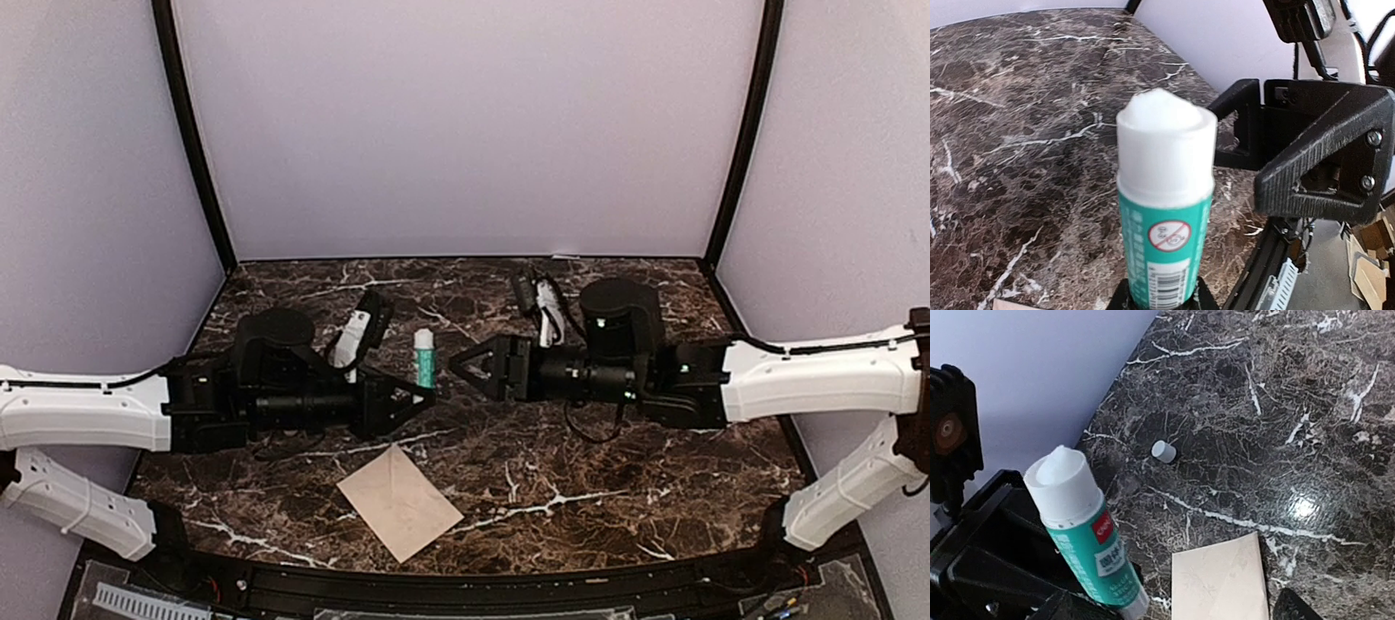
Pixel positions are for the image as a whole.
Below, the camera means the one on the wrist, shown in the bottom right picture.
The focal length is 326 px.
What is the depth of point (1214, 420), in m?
0.40
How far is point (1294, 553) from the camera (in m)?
0.26
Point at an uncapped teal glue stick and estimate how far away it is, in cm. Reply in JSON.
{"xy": [1082, 532], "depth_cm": 9.9}
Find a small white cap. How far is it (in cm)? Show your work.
Position in the image: (1163, 452)
Opposite edges: (1153, 446), (1175, 459)
Size in the image = √((1175 - 1153)² + (459 - 446)²) = 26 px
Physical size ≈ 3.3 cm
Distance from the camera = focal length × physical size / size in the image = 326 × 3.3 / 26 = 41.4 cm
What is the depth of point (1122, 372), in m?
0.64
